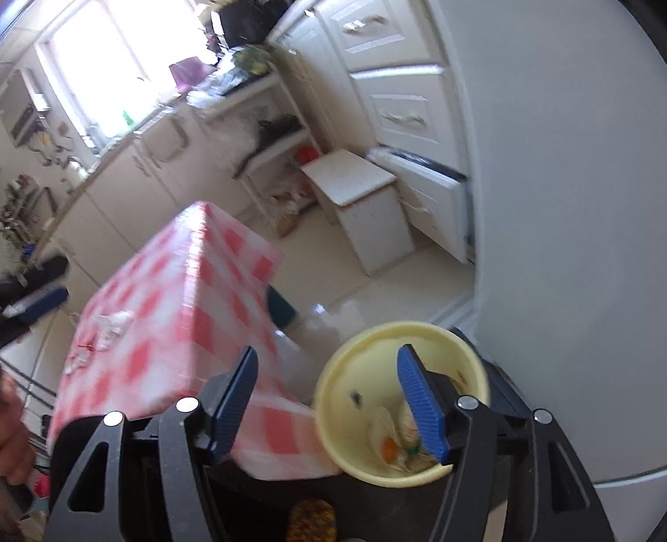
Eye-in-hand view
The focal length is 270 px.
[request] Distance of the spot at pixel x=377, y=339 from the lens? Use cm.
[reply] Its depth is about 37.6 cm.
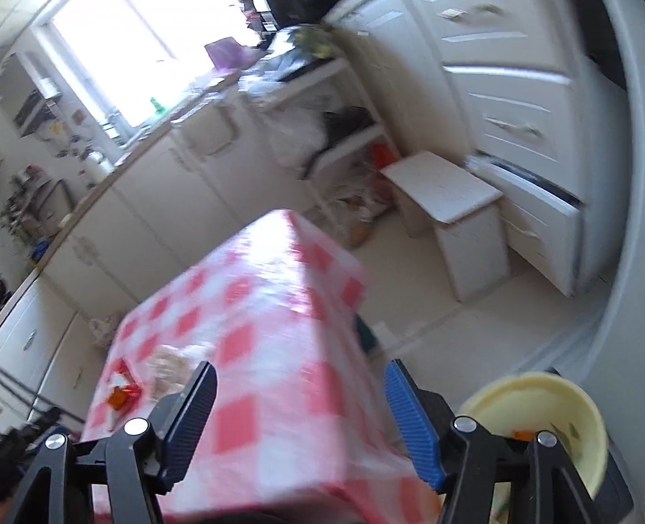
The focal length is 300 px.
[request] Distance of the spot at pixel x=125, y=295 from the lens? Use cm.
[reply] Its depth is about 136.4 cm.
